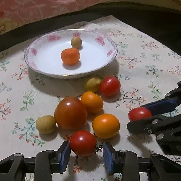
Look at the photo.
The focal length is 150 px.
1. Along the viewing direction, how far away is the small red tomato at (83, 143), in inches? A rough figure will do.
5 inches
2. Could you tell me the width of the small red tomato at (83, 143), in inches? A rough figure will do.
1 inch
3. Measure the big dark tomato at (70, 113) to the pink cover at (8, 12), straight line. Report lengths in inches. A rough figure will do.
12 inches
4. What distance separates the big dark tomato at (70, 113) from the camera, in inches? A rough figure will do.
7 inches
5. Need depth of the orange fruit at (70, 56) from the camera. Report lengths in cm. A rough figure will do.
25 centimeters
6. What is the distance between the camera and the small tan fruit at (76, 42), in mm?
293 millimeters
